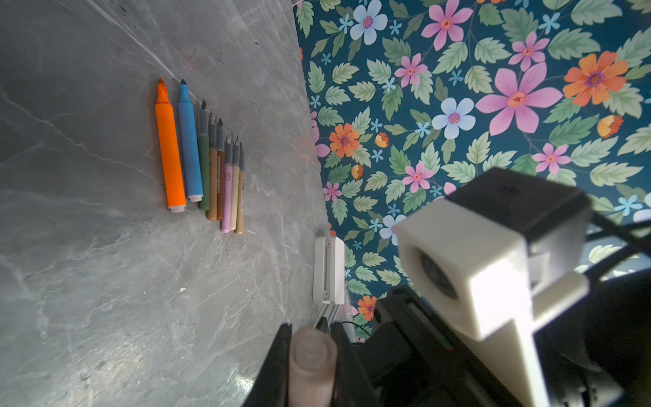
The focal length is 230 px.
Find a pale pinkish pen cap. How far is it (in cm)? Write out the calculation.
Position in the image: (312, 366)
Edge pixels: (289, 366), (335, 368)
Size in the image = √((335 − 289)² + (368 − 366)²) = 46 px
Physical size ≈ 1.4 cm
Depth = focal length × physical size ÷ size in the image = 230 × 1.4 ÷ 46 = 7.0 cm
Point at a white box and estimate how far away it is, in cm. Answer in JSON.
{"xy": [328, 270], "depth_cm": 52.7}
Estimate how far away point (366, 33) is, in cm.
56.8
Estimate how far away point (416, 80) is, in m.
0.553
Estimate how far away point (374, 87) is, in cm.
59.1
